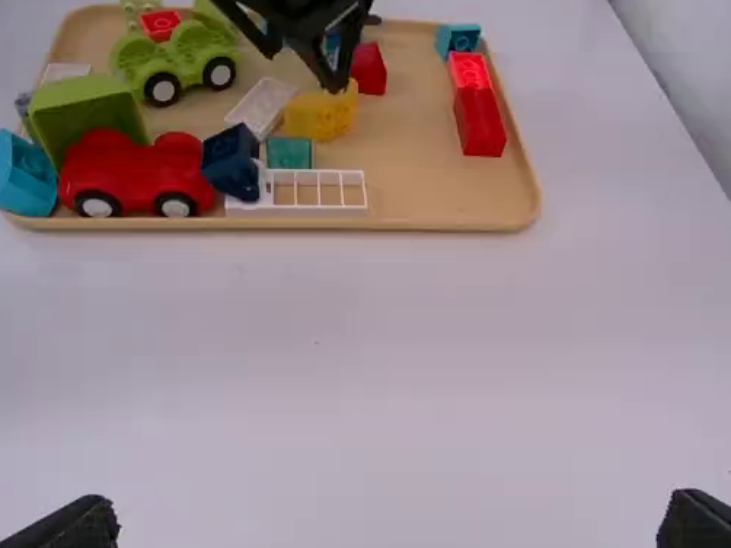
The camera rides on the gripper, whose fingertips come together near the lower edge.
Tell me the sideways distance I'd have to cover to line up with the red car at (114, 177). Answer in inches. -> 6.9 in left.
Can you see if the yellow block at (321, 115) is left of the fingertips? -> Yes.
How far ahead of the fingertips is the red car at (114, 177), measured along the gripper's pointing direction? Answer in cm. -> About 29.0 cm.
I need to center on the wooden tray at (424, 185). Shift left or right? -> Right.
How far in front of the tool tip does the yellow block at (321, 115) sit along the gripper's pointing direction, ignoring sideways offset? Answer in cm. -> About 38.4 cm.
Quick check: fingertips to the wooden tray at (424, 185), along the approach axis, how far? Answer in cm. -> About 36.5 cm.
